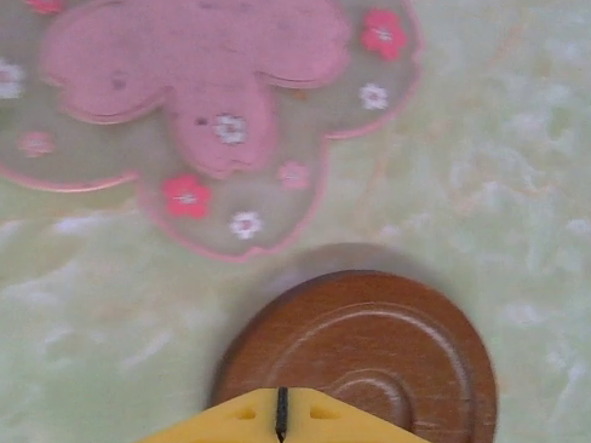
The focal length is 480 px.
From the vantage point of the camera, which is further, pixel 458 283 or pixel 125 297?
pixel 458 283

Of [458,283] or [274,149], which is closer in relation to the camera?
[274,149]

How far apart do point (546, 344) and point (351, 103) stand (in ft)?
0.429

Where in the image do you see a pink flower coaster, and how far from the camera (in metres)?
(193, 79), 0.155 metres

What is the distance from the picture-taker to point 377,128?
0.176m

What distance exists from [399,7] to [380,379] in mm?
136

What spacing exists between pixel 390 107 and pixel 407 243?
0.051m

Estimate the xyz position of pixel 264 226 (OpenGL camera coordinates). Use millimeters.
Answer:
(-11, -2, -163)

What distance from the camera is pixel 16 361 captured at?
140 mm

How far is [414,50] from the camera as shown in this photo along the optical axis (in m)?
0.180

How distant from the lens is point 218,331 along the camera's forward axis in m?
0.159

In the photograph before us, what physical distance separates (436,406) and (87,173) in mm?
148

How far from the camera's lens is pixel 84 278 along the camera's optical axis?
14.6 centimetres

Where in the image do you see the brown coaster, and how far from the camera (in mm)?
[386, 351], 171 mm

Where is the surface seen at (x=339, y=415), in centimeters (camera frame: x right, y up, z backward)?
(0.7, -3.2, -7.7)

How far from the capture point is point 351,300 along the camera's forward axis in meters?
0.165

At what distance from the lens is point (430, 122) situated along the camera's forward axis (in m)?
0.183

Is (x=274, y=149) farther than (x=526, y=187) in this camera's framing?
No

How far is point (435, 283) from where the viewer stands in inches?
7.29
